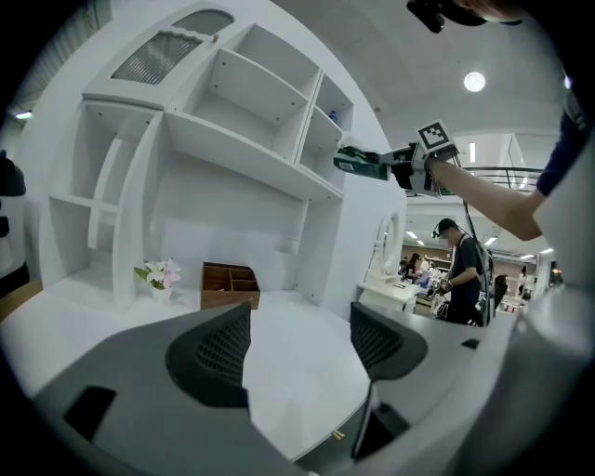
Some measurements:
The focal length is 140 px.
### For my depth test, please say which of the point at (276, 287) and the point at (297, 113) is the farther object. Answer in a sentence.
Between the point at (276, 287) and the point at (297, 113), the more distant from the lens is the point at (276, 287).

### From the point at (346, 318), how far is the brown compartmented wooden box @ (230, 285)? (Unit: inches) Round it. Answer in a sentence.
Measured in 3D, the distance from the point at (346, 318) to the brown compartmented wooden box @ (230, 285) is 47in.

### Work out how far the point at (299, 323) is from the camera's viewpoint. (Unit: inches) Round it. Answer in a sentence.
From the lens, the point at (299, 323) is about 17in away.

